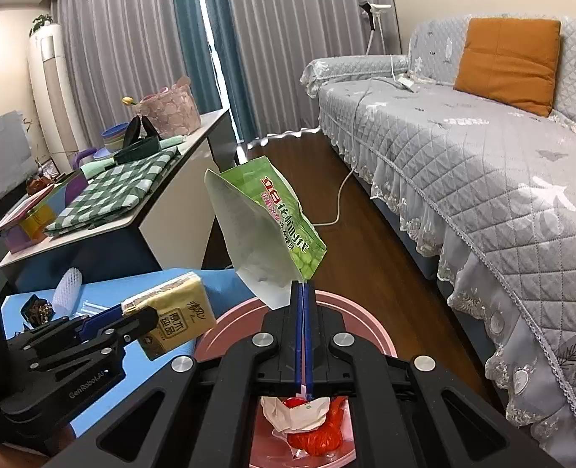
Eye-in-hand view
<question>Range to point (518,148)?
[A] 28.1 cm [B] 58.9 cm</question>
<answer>A</answer>
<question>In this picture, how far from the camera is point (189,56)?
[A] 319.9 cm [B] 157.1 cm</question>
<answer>B</answer>
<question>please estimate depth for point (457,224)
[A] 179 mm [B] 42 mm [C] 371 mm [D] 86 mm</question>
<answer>C</answer>
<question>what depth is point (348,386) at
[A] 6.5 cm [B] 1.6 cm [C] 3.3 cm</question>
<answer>A</answer>
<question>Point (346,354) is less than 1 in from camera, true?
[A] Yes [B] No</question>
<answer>B</answer>
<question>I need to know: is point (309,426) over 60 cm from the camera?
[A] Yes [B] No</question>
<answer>B</answer>
